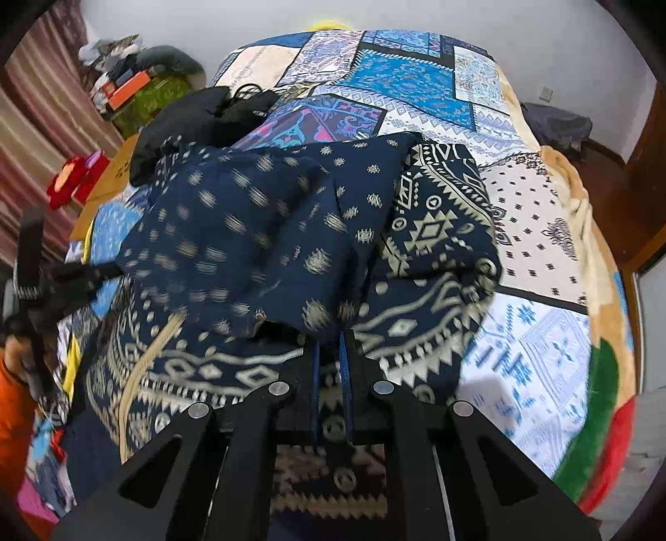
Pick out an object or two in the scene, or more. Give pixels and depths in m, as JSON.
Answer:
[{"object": "blue patchwork blanket", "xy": [416, 70], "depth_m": 0.391}]

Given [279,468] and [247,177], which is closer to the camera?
[279,468]

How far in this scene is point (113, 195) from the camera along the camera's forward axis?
0.547m

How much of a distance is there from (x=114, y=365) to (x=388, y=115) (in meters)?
0.430

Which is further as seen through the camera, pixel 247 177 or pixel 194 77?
pixel 194 77

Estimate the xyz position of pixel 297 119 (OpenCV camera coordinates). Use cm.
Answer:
(-3.8, -21.5, 30.6)

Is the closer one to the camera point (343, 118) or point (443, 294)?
point (443, 294)

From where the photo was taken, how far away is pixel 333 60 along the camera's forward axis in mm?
430

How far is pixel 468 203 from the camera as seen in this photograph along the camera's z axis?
0.154 m

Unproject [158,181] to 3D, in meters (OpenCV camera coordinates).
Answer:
(-0.270, -0.152, 0.332)

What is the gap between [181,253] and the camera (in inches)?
6.50

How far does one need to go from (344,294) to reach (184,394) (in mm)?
111

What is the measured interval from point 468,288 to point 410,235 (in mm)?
53

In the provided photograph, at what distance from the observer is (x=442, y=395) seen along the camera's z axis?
0.097 metres

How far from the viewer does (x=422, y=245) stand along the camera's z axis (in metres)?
0.150

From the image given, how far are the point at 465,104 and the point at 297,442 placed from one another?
1.756ft

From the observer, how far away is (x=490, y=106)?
0.336 m

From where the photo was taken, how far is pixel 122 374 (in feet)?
0.472
